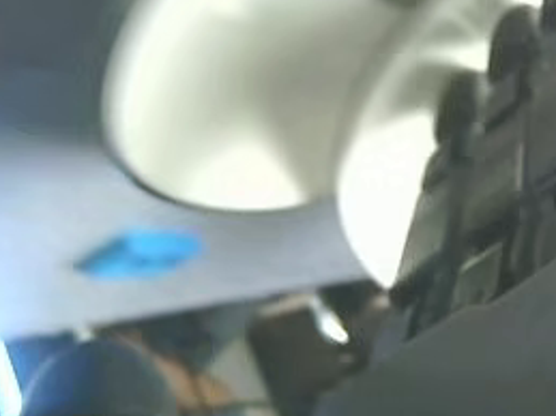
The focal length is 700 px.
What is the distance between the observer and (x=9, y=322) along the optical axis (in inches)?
12.90

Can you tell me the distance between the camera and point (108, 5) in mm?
154

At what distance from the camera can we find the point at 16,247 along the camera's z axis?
25.7 centimetres

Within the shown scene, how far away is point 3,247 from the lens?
253 millimetres
